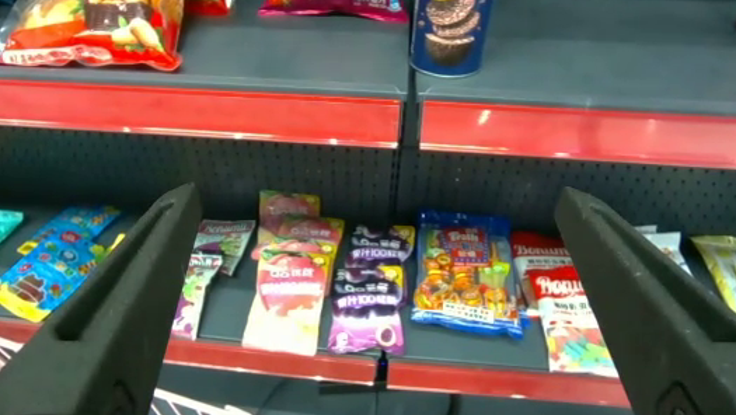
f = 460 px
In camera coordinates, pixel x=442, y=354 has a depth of 64 centimetres.
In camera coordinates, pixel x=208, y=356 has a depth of 65 centimetres.
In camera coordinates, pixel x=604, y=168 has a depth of 76 centimetres.
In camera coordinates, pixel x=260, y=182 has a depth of 82 centimetres.
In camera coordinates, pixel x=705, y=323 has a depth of 9 centimetres.
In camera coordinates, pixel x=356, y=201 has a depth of 83 centimetres.
